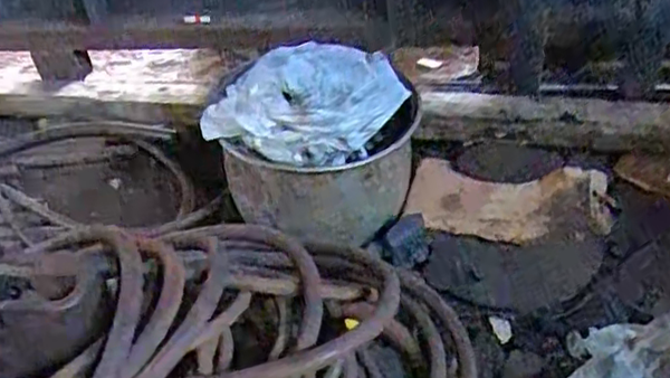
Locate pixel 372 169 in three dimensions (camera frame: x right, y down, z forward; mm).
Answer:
(38, -20, 707)

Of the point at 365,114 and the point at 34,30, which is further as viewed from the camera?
the point at 34,30

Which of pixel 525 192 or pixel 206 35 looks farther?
pixel 206 35

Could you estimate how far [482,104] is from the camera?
889mm

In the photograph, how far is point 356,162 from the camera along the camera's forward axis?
70.0 centimetres

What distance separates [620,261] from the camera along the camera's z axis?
0.73 m

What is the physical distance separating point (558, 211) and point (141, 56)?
2.297 ft

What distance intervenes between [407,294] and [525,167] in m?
0.28

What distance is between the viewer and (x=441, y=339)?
0.63 meters

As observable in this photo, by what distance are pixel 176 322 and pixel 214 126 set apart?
0.27 m

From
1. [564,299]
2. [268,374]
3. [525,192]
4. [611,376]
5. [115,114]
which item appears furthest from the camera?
[115,114]

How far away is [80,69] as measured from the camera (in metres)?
1.19

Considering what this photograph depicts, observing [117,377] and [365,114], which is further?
[365,114]

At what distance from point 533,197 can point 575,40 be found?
237 millimetres

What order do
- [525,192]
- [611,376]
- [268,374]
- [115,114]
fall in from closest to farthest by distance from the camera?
[268,374]
[611,376]
[525,192]
[115,114]

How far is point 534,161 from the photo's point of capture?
0.84 meters

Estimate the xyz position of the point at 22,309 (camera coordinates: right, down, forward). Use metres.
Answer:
(-0.237, 0.091, 0.528)

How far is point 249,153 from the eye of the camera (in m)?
0.72

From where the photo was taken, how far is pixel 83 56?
114.7cm

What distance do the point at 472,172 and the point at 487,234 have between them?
0.09 m

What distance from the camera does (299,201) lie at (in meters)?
0.72

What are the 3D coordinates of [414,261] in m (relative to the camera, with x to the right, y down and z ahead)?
(0.085, 0.077, 0.740)

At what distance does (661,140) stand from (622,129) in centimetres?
4.9
